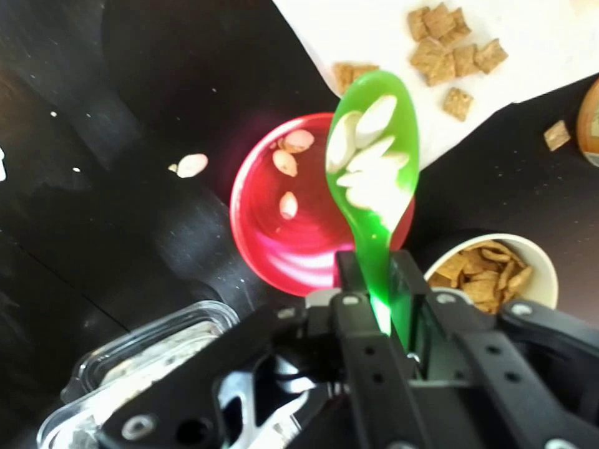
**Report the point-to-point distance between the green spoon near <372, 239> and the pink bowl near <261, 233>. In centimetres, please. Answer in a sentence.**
The real-world distance between the green spoon near <372, 239> and the pink bowl near <261, 233> is approximately 17.5 centimeters.

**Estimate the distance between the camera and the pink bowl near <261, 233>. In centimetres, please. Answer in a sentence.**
The distance from the camera to the pink bowl near <261, 233> is 32.5 centimeters.

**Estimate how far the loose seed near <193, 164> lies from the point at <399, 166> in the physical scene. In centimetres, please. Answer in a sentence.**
The real-world distance between the point at <399, 166> and the loose seed near <193, 164> is approximately 18.6 centimeters.

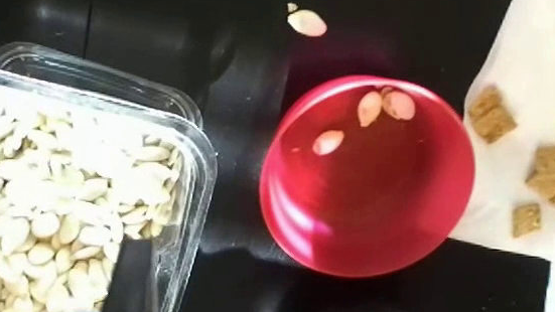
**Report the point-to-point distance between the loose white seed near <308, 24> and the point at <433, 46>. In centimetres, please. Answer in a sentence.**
The real-world distance between the loose white seed near <308, 24> and the point at <433, 46> is approximately 7.4 centimeters.

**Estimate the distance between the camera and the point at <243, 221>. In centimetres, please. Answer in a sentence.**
The distance from the camera to the point at <243, 221> is 46.9 centimeters.

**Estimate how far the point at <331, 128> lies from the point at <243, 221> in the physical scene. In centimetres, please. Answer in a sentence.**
The real-world distance between the point at <243, 221> and the point at <331, 128> is approximately 8.3 centimeters.

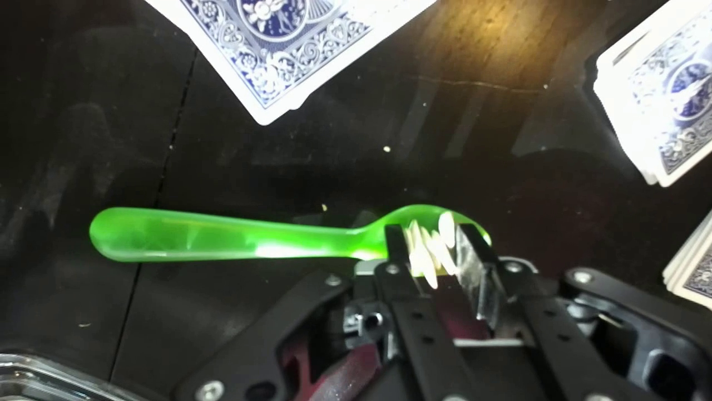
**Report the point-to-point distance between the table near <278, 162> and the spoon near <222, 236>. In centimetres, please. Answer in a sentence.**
The real-world distance between the table near <278, 162> and the spoon near <222, 236> is approximately 3.6 centimeters.

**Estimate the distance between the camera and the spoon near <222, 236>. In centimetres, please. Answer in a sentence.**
The distance from the camera to the spoon near <222, 236> is 16.0 centimeters.

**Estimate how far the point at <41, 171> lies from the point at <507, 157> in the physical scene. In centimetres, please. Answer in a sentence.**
The real-world distance between the point at <507, 157> and the point at <41, 171> is approximately 18.4 centimeters.

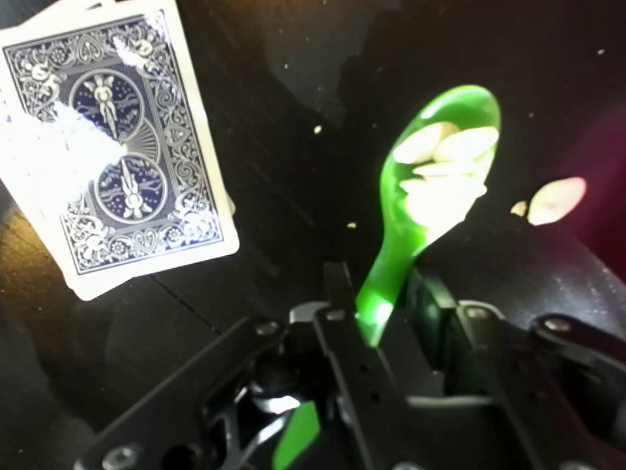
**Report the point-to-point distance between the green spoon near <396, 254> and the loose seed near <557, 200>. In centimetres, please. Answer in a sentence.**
The real-world distance between the green spoon near <396, 254> and the loose seed near <557, 200> is approximately 6.4 centimeters.

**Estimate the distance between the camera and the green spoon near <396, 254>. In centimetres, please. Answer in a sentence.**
The distance from the camera to the green spoon near <396, 254> is 15.8 centimeters.

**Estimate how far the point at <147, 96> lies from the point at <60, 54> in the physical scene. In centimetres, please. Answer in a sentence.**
The real-world distance between the point at <60, 54> and the point at <147, 96> is approximately 3.0 centimeters.

